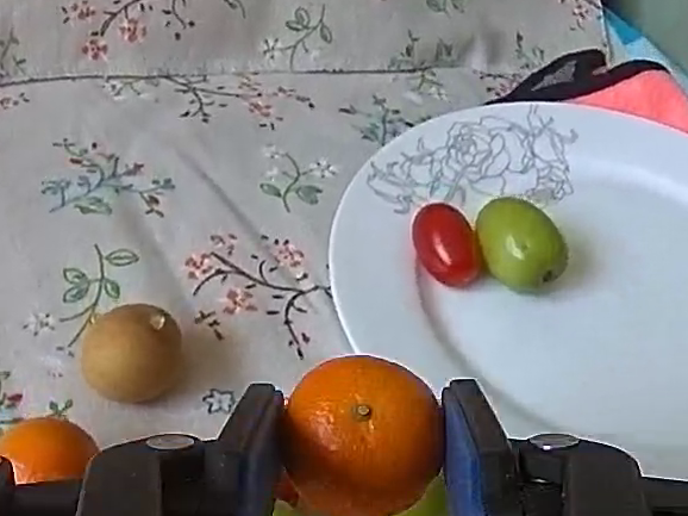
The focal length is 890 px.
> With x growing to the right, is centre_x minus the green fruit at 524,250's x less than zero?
yes
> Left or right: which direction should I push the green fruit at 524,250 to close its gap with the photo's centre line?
left
